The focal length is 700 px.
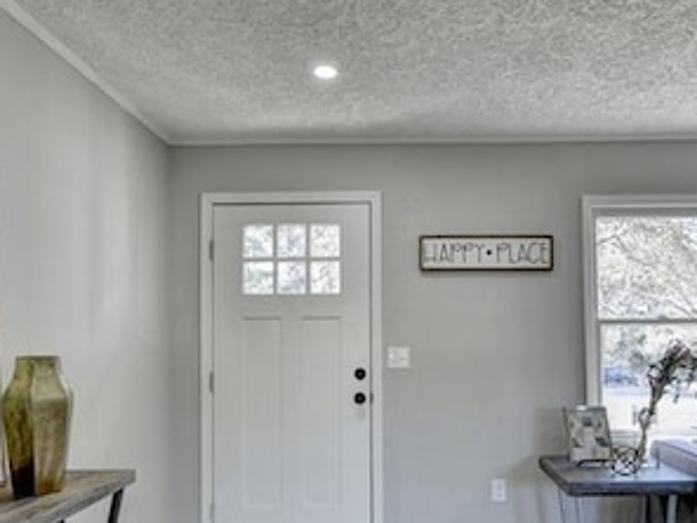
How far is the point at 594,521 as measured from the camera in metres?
3.65

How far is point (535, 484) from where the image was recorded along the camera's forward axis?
3.71 m

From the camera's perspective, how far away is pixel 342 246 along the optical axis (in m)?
3.95

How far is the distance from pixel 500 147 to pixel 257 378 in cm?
187

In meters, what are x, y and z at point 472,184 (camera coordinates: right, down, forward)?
(0.70, -0.41, 3.94)

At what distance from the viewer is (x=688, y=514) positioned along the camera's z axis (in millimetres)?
3067

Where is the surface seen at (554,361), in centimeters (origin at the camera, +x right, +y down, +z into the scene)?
(115, 56, 378)

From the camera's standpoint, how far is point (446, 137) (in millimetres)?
3909

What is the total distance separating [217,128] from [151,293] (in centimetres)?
93

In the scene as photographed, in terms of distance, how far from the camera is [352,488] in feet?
12.5

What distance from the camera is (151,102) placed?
3459 millimetres

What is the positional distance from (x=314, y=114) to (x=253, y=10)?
1.09 meters

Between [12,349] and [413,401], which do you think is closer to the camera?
[12,349]

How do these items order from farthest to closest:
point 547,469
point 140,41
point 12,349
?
point 547,469, point 140,41, point 12,349

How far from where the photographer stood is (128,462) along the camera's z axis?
3.27 meters

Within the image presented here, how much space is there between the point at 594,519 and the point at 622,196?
1787 millimetres

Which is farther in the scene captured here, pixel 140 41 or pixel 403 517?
pixel 403 517

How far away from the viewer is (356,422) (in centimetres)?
384

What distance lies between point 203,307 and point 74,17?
179 centimetres

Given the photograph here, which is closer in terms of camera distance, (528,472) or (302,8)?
(302,8)

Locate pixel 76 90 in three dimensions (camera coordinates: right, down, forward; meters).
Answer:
(-1.07, -0.66, 2.99)

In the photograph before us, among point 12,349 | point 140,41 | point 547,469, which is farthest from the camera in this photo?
point 547,469

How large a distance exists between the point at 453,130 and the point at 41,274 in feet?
7.10
